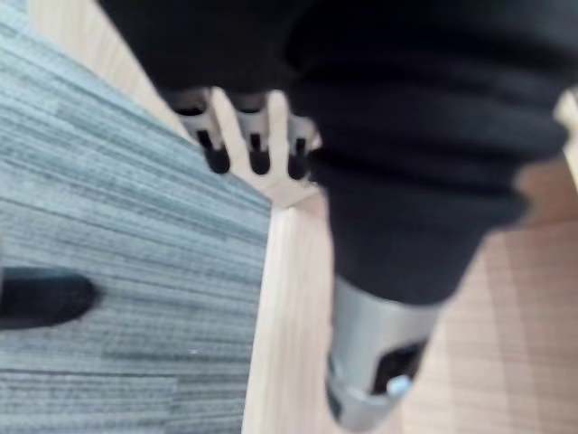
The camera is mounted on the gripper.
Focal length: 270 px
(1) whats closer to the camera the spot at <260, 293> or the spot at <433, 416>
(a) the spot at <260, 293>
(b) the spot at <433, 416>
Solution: (b)
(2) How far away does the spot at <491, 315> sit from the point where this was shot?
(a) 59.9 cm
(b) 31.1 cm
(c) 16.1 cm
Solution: (b)
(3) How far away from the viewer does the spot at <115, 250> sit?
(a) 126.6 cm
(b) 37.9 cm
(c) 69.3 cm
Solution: (b)
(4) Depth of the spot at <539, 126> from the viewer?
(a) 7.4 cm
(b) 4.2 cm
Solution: (b)
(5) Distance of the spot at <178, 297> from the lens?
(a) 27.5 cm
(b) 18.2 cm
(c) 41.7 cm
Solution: (c)
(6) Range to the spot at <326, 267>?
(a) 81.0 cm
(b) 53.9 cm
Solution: (b)
